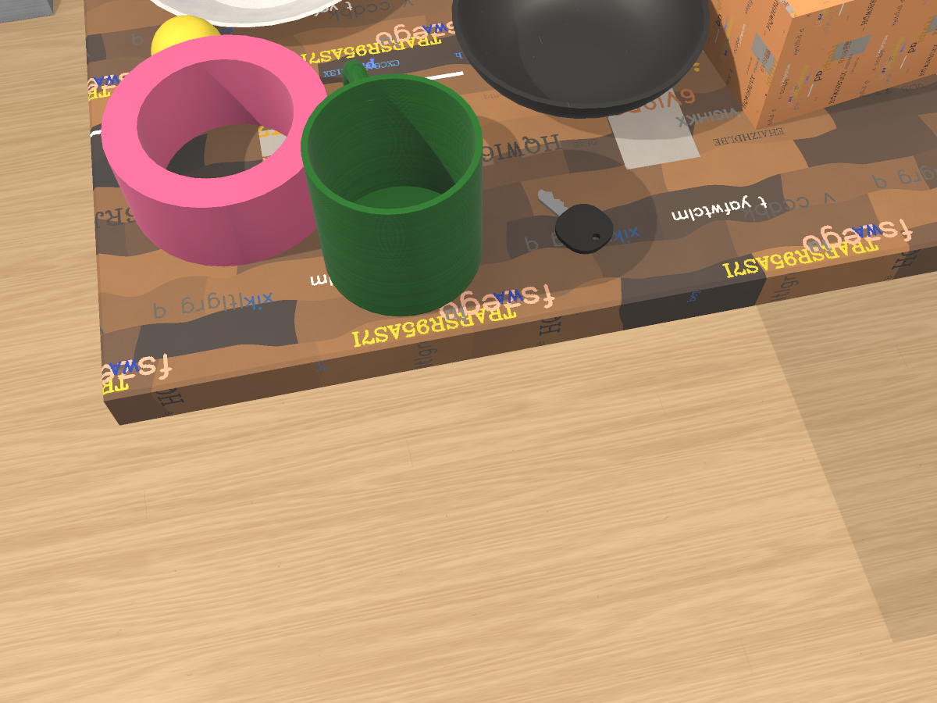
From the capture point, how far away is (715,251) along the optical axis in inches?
21.22

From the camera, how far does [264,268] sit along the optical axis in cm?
53.6

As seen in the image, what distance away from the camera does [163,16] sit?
2.044 feet

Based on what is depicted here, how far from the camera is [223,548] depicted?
141.0 centimetres

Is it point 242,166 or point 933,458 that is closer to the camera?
point 242,166

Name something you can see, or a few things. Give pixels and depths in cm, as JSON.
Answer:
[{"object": "bowl", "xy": [582, 50], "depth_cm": 60.2}]

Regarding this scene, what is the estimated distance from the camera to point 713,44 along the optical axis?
592 mm

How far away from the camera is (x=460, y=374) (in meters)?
1.536

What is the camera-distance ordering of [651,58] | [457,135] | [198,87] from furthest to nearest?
[651,58] → [198,87] → [457,135]

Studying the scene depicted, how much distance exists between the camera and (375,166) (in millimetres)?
538

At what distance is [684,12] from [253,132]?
24.4 centimetres

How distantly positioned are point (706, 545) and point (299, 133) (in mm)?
1038

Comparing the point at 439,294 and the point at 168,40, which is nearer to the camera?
the point at 439,294

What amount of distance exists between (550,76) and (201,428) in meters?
1.029

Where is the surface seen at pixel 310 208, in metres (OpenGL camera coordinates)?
(-0.078, 0.071, -0.532)

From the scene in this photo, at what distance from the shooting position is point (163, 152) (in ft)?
1.839

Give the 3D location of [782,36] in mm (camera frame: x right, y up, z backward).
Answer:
(153, 153, -523)

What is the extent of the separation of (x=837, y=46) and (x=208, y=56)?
1.041ft
